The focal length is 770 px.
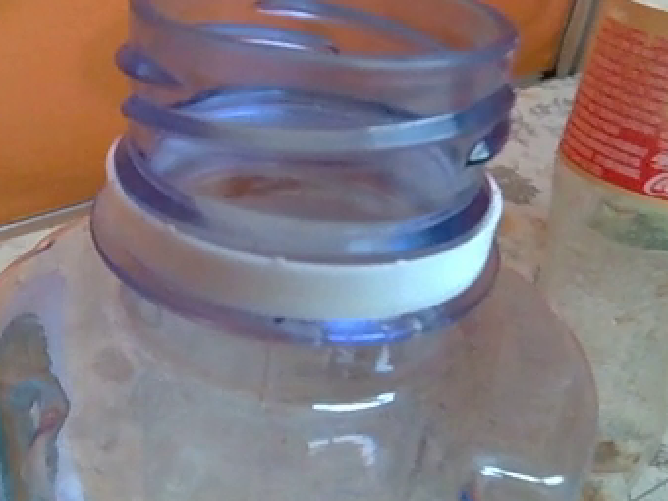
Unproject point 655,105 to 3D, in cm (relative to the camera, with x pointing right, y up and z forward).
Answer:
(7.8, 3.5, 20.1)

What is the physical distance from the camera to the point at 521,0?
2.349 ft

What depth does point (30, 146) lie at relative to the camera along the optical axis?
1.346 feet

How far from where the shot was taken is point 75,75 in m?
0.415

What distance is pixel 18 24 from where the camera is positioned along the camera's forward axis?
1.241 feet

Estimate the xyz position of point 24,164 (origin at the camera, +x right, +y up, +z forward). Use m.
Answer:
(-0.172, 0.049, 0.411)

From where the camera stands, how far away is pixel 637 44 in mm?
203

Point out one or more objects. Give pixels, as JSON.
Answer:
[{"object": "uncapped blue bottle", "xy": [281, 405]}]

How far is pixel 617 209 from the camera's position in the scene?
0.703 feet

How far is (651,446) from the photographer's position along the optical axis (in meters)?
0.279

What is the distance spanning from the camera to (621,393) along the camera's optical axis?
25.7 centimetres
